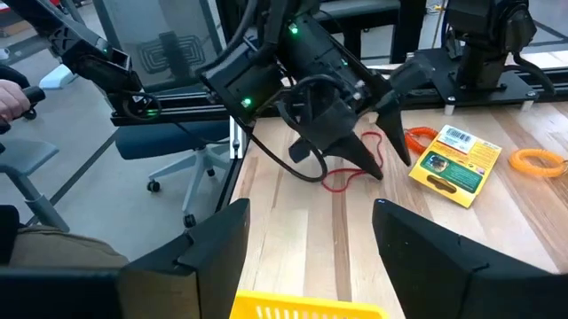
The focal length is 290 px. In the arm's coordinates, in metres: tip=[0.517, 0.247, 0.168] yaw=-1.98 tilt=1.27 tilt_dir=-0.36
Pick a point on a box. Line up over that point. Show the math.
Box: pixel (455, 163)
Going straight down, the gripper lands: below the picture
Offset right in the picture ≈ 0.169 m
Offset up in the picture ≈ 0.190 m
Picture right, in the arm's axes = (cos(yaw), sin(yaw)) = (cos(-1.98), sin(-1.98)) = (-0.398, -0.917)
Picture up, in the arm's axes = (-sin(yaw), cos(yaw)) = (0.917, -0.398)
Move = offset right × picture right + offset up × picture up = 0.169 × (-0.398, -0.917) + 0.190 × (0.917, -0.398) = (0.107, -0.231) m
Goal = tip + move = (0.517, 0.247) + (0.107, -0.231) = (0.624, 0.016) m
Length of the move = √(0.107² + (-0.231)²) = 0.255 m
Lined up before the move (within 0.02 m)? 0.255 ≥ 0.02, so no
